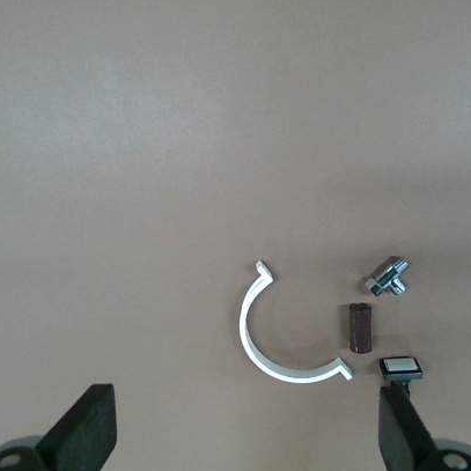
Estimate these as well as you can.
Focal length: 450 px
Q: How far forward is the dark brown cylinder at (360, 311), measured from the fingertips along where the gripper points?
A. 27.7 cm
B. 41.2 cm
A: B. 41.2 cm
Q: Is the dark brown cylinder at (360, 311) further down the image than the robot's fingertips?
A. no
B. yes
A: A. no
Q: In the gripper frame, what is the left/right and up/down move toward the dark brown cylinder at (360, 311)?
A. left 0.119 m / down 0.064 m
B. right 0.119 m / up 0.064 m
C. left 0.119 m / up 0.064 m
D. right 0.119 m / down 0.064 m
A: D. right 0.119 m / down 0.064 m
